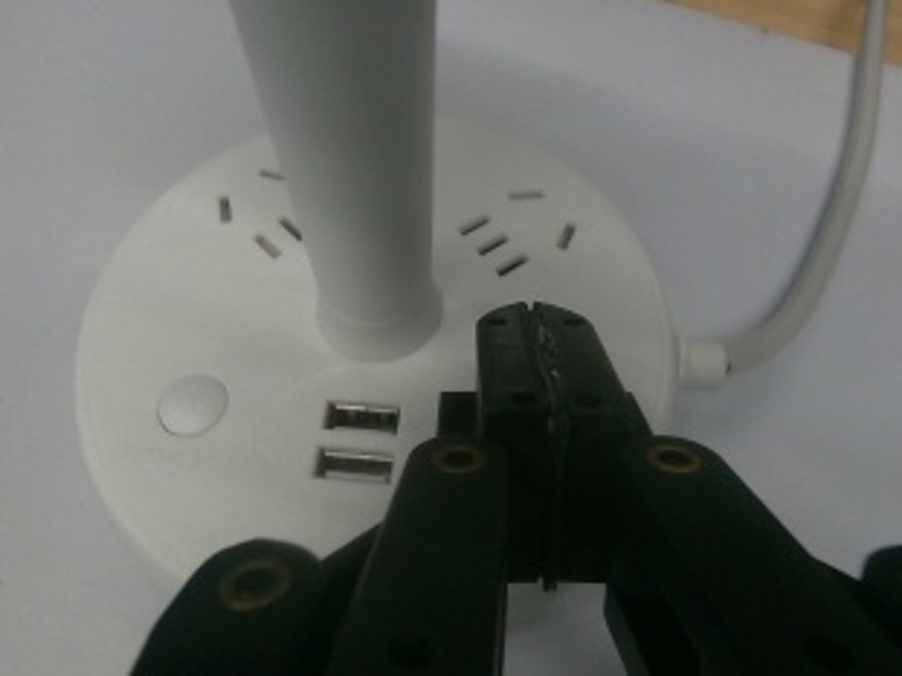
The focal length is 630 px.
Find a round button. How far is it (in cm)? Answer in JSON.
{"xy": [195, 404], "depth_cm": 11.2}
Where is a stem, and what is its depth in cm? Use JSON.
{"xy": [337, 140], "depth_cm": 7.6}
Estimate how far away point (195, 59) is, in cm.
20.3
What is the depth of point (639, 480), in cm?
7.0
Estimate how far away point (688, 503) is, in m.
0.07
